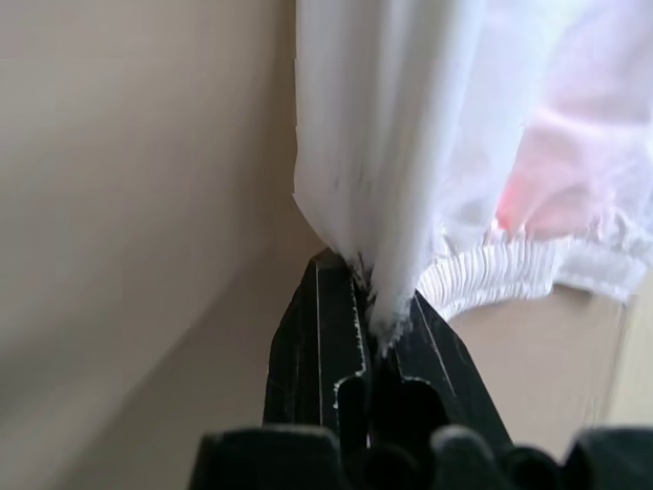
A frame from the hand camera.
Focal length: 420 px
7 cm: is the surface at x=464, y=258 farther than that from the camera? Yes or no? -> yes
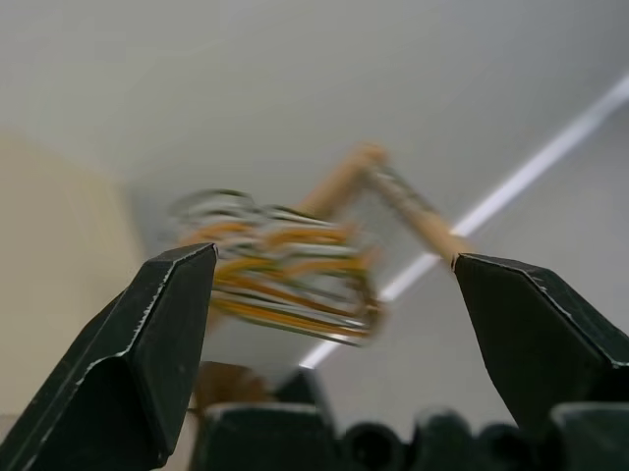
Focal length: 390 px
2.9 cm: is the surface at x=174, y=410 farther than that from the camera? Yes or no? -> yes
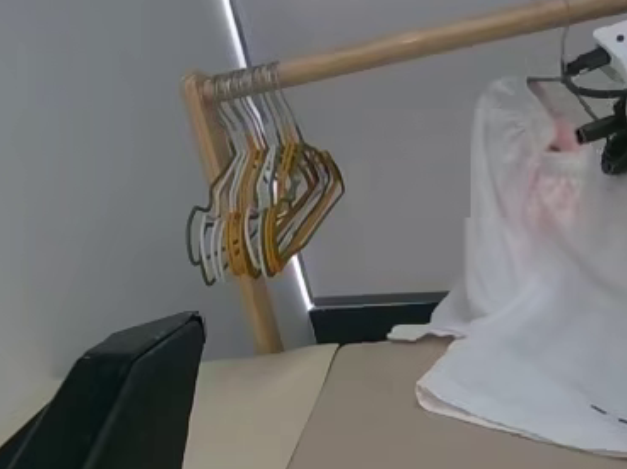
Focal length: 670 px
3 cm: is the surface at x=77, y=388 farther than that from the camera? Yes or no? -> yes
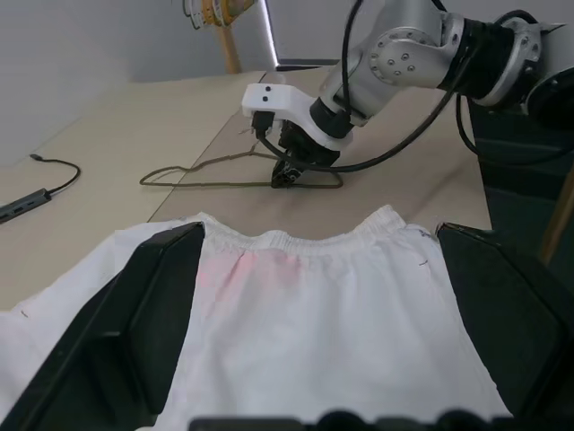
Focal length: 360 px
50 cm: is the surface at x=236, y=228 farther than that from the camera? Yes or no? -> no
